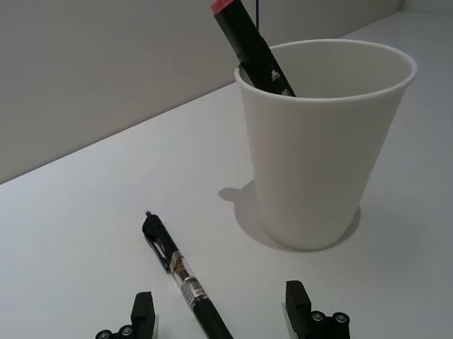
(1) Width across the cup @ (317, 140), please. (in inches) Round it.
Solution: Best guess: 3 in.
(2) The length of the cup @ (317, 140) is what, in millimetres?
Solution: 133 mm.
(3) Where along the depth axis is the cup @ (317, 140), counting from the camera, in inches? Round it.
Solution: 6 in from the camera.
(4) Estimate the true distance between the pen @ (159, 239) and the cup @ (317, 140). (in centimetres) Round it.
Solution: About 14 cm.
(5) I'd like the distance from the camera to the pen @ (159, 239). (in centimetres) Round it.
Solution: Close to 25 cm.
